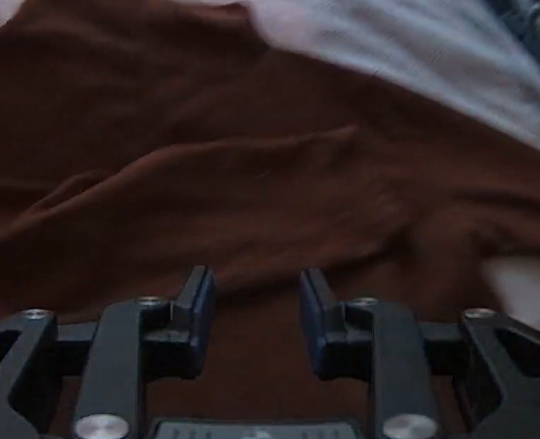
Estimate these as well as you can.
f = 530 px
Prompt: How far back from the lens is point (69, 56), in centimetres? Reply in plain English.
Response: Seen from the camera, point (69, 56) lies at a depth of 31.3 centimetres.

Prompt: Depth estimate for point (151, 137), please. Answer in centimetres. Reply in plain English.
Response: Point (151, 137) has a depth from the camera of 30.2 centimetres.

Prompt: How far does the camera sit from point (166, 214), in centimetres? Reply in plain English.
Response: From the lens, point (166, 214) is about 27.8 centimetres away.

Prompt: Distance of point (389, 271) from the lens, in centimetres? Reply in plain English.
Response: Point (389, 271) lies at roughly 29.6 centimetres from the camera.

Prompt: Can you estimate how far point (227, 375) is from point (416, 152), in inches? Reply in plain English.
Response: Straight-line distance, point (416, 152) to point (227, 375): 8.1 inches.

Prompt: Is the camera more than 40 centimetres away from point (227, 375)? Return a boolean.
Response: False

